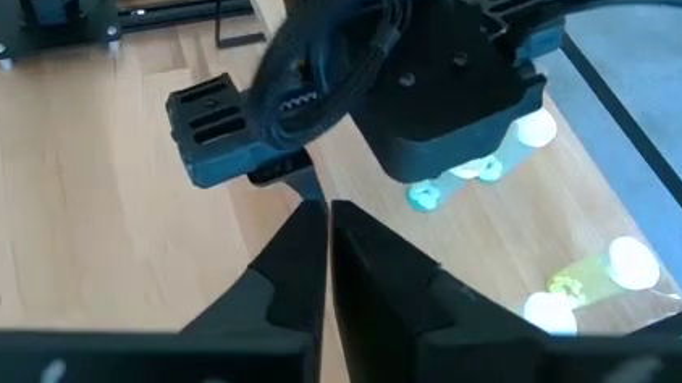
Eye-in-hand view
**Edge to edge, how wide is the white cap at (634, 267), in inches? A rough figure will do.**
Best guess: 1 inch.

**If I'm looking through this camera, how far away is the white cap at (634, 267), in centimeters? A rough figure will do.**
Close to 28 centimeters.

